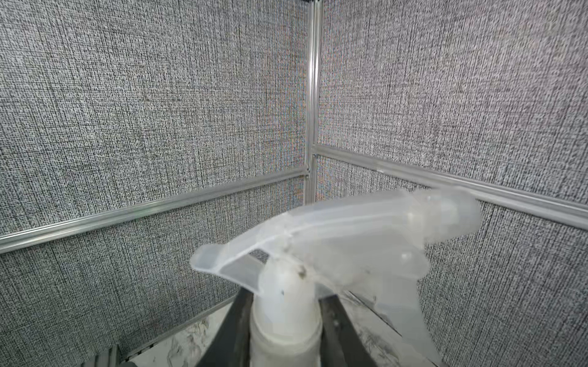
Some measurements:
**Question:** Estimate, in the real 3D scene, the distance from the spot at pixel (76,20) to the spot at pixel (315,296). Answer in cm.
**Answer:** 65.6

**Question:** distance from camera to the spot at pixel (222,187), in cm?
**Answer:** 67.9

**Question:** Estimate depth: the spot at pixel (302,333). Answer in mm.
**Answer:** 73

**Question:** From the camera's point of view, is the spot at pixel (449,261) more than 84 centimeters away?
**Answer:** No

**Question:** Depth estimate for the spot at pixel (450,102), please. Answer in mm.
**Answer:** 453

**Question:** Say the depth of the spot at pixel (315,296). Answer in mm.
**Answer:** 77

